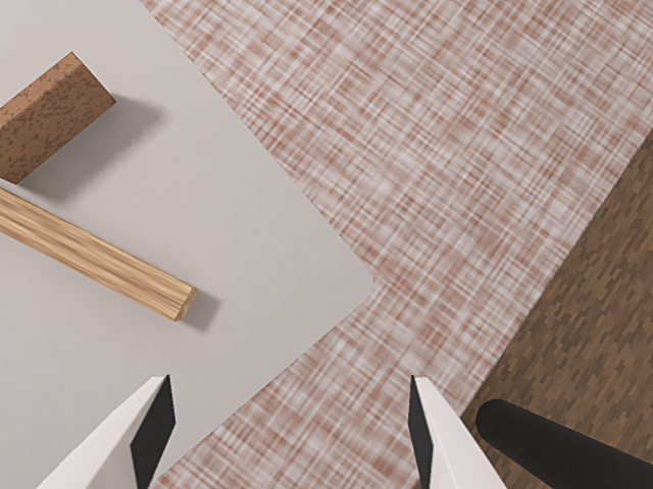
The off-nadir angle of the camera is 8°.
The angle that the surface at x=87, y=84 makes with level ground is 90°.
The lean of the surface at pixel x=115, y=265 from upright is 90°.
